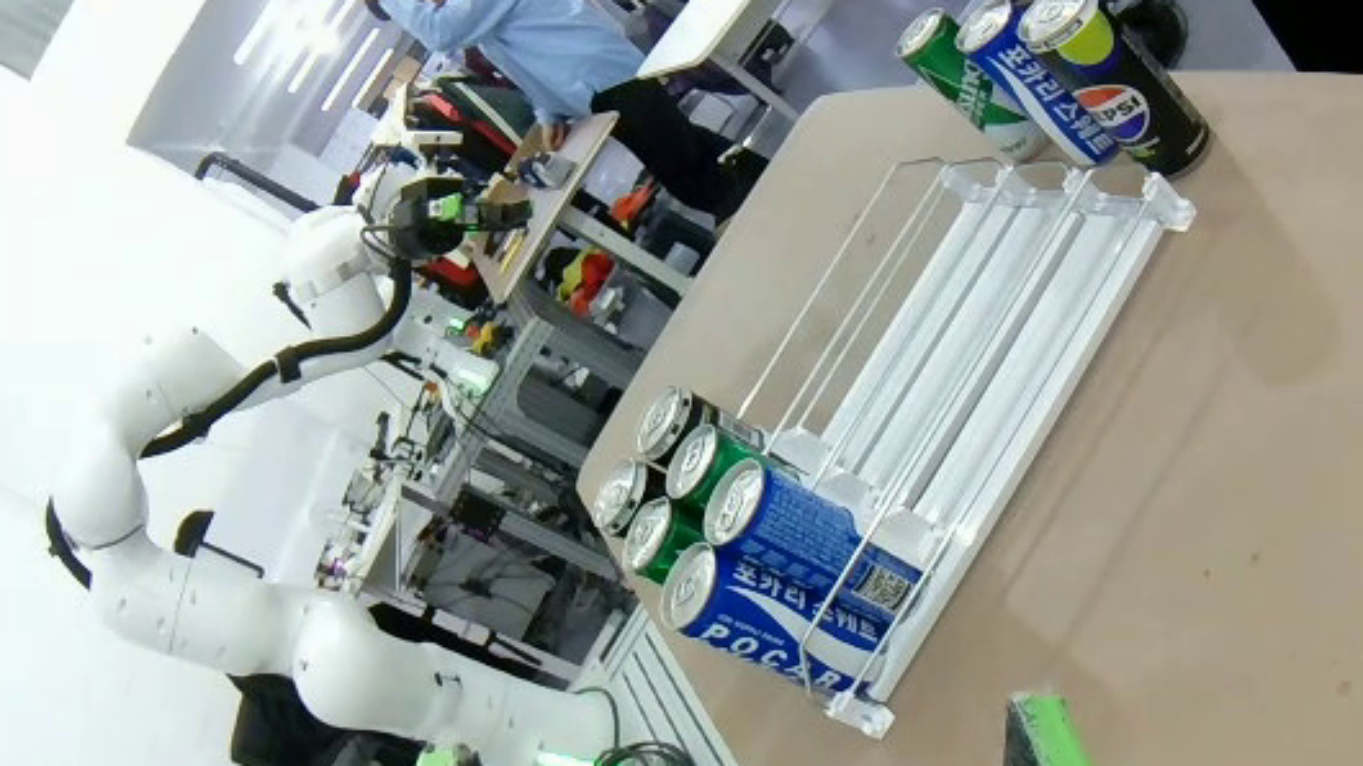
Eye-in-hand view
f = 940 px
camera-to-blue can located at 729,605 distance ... 50 centimetres
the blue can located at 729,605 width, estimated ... 5 centimetres
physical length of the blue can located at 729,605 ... 12 centimetres
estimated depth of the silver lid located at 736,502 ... 51 centimetres
